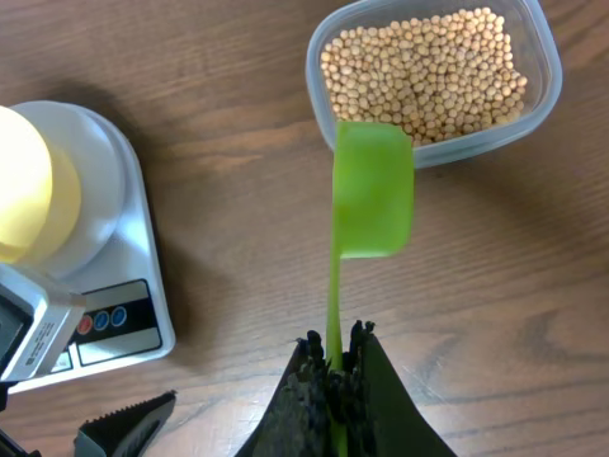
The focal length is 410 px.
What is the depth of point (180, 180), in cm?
34.5
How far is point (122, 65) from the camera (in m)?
0.362
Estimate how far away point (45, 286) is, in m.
0.182
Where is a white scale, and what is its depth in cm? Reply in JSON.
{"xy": [103, 262], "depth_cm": 31.6}
